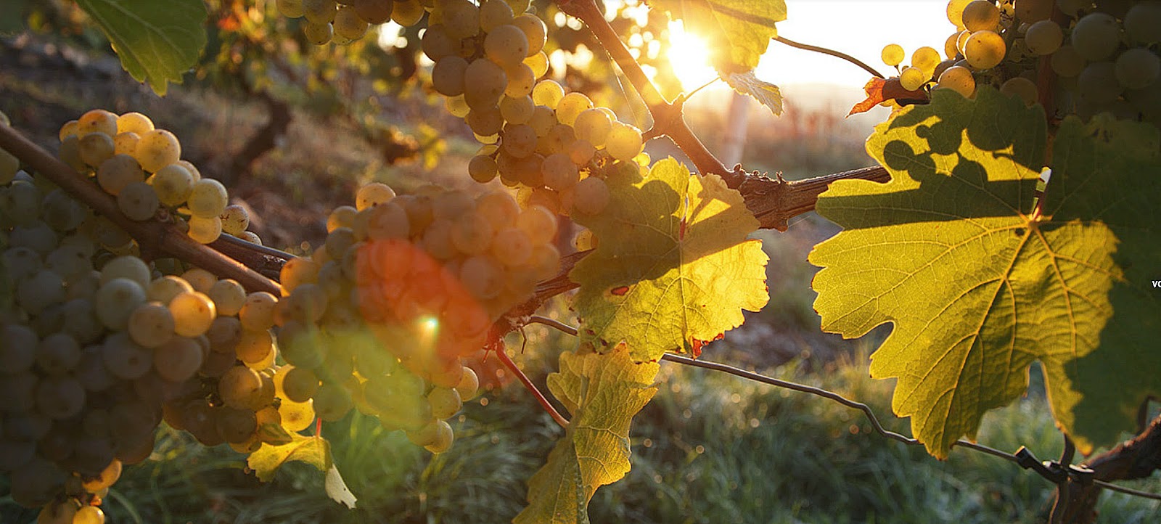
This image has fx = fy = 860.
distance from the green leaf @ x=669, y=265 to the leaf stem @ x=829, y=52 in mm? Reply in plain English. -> Around 191 mm, point to point.
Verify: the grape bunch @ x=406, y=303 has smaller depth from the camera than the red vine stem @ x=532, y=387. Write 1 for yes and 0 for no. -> 1
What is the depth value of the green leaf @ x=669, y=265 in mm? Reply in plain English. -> 437 mm, roughly.
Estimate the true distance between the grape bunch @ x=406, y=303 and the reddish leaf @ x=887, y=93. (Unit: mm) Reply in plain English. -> About 295 mm, straight-line.
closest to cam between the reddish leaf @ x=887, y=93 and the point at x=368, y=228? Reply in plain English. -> Closer: the point at x=368, y=228
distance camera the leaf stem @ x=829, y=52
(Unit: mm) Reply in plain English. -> About 526 mm.
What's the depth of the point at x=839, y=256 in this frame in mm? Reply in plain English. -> 435 mm.
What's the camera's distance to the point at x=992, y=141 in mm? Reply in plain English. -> 397 mm, roughly.
